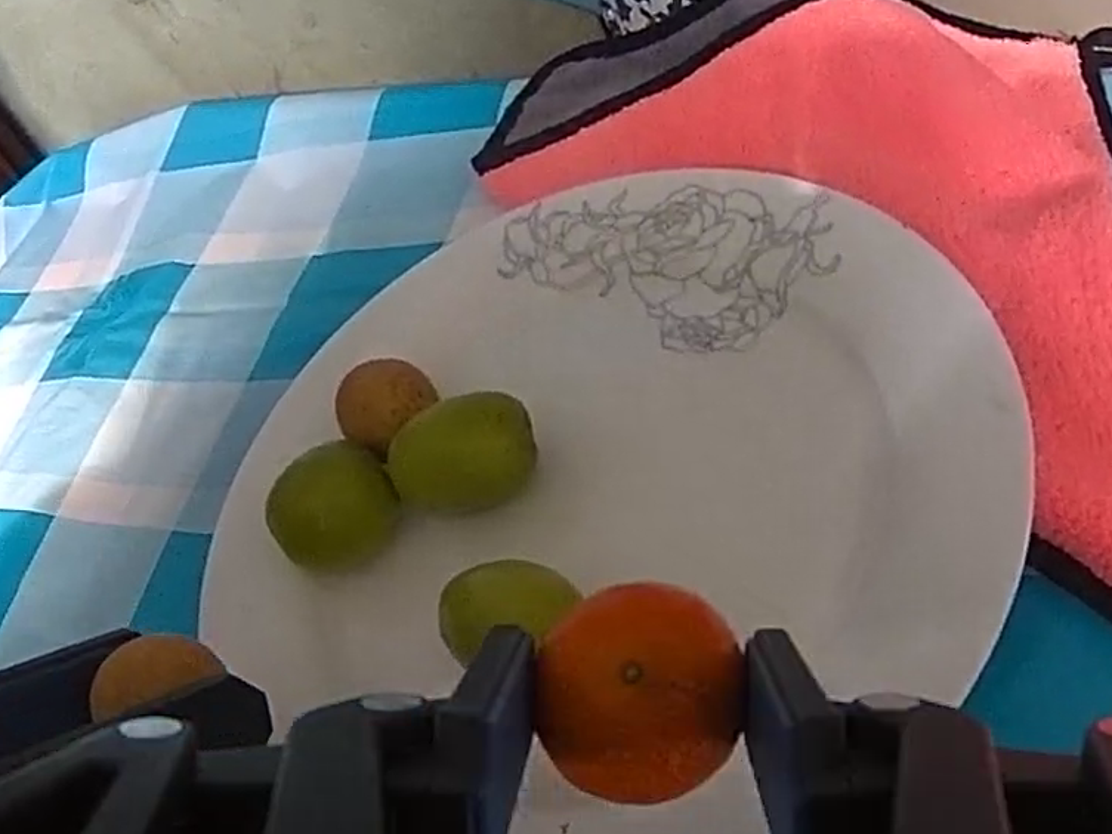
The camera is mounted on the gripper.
If a lamp at the camera lit two equally pale objects, which would get more light, the orange located at (643, 672) or the green fruit located at (463, 451)?
the orange
In standard image pixel coordinates, would the check x(the orange located at (643, 672)) < x(the green fruit located at (463, 451)) pass?
no
Sorting objects by depth in ascending order, with depth measured from the camera, which comes first, the green fruit located at (463, 451) or the orange located at (643, 672)?
the orange
To give the orange located at (643, 672) more sideways clearance from the green fruit located at (463, 451), which way should the orange located at (643, 672) be slid in the image, left or right?
right
Turning the picture 90 degrees anticlockwise into portrait, which half would hold the white plate located at (775, 405), the bottom or top?
top
